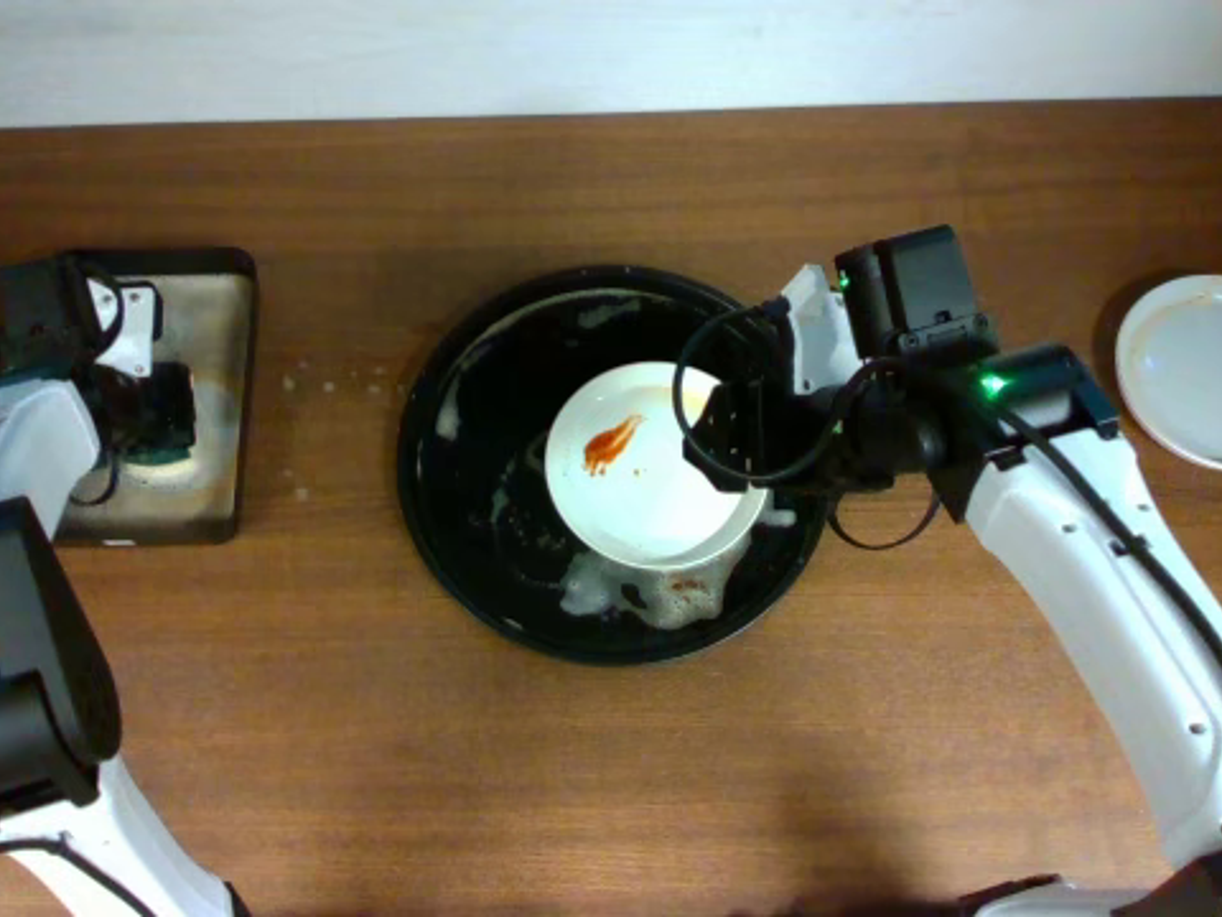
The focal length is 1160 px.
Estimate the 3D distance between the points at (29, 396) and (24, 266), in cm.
13.8
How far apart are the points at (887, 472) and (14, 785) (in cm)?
46.4
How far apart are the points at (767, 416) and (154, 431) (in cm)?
46.8
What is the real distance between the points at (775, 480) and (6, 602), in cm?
40.7
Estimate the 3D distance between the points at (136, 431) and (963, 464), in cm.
57.2
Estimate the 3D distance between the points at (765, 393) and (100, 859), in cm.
43.1
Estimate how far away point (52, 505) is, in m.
0.601
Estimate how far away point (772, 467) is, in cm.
67.7
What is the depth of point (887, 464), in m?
0.637
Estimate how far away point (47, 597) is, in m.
0.501
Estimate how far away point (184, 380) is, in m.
0.873
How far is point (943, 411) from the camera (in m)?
0.537
